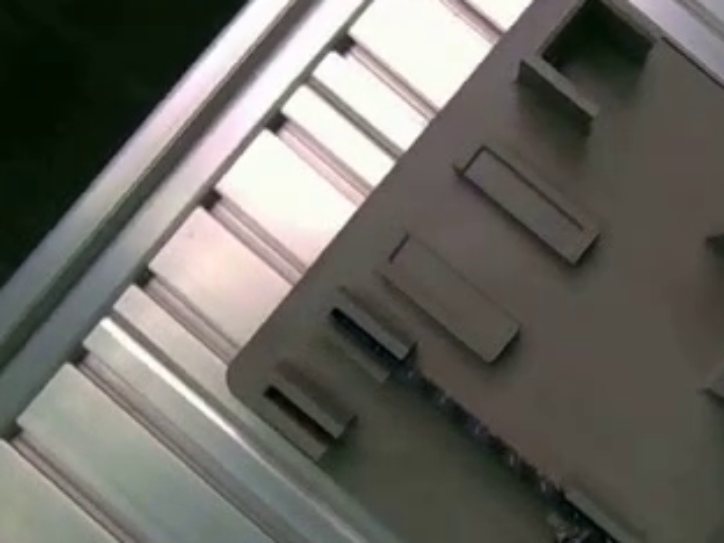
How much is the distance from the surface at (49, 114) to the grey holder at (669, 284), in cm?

102.0 cm

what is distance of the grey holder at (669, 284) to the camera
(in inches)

13.2 in

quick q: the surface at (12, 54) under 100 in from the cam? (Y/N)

Y

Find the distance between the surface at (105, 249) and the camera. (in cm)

37.6 cm

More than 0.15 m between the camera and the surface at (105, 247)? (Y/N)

Y

